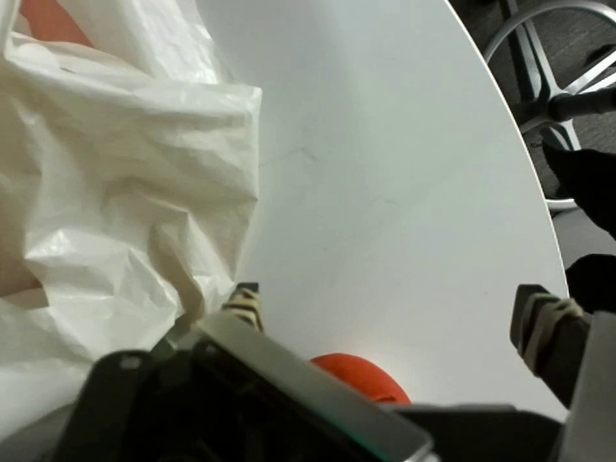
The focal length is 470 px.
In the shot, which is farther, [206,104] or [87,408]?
[206,104]

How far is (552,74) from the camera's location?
1155mm

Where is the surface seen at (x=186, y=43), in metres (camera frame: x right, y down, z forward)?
(-0.063, -0.097, 0.245)

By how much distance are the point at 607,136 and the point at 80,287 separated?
1.395 metres

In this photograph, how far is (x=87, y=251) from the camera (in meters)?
0.207

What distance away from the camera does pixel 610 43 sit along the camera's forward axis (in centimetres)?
121.9

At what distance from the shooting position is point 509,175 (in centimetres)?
28.2

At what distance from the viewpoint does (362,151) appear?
0.267m

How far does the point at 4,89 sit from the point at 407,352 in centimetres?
24.3

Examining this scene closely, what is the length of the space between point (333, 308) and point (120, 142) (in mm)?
147

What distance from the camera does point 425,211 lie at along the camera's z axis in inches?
10.94

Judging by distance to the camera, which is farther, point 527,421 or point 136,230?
point 136,230

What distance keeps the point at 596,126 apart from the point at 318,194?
125.0 centimetres

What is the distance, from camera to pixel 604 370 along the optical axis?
0.101m

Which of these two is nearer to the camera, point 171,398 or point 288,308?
point 171,398

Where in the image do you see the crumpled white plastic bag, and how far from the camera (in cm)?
[82,204], 20.8 cm

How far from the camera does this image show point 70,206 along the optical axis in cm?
20.4

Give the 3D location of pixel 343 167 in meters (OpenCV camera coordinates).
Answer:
(0.020, -0.036, 0.267)
